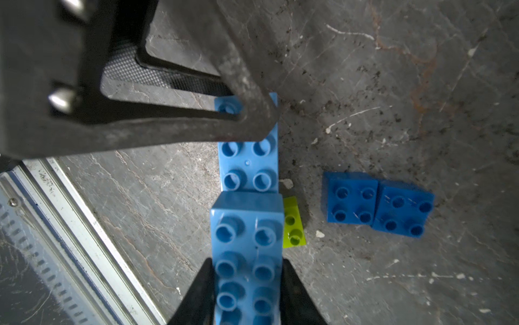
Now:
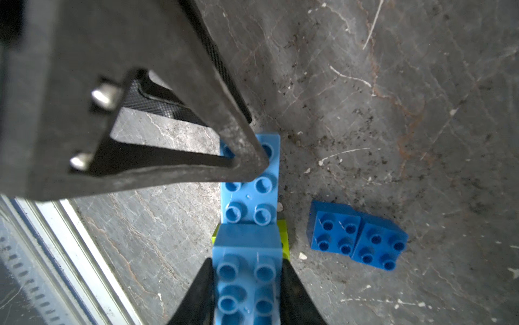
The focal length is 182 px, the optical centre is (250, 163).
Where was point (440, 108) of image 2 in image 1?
[455, 49]
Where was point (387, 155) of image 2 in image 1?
[401, 111]
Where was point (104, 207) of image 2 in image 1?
[117, 204]
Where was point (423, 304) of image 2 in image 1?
[462, 275]
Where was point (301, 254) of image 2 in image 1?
[317, 232]
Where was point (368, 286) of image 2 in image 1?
[396, 260]
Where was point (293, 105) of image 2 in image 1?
[292, 73]
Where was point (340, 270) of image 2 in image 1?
[362, 245]
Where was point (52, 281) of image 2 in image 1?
[77, 284]
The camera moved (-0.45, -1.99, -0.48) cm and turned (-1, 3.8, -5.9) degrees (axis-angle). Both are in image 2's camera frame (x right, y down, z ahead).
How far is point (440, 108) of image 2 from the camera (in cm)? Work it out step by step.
In image 1: (455, 49)
Lens distortion: small, but non-square pixels can throw off triangulation
Estimated depth ~ 12.9 cm
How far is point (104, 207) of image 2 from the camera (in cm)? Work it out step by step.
In image 1: (117, 204)
Lens distortion: small
With the camera's turn undone = (117, 204) rotated by (1, -3.8, 5.9) degrees = (94, 188)
Disparity in y = 188 - 207 = -19 px
Pixels from centre = 188 - 163 = 25 px
Depth = (focal length * move down - pixels from centre * move ahead) / disparity = (182 * (-1.99) - 25 * (-0.48)) / (-19) = (-362.18 - (-12)) / (-19) = -350.18 / (-19) = 18.4 cm
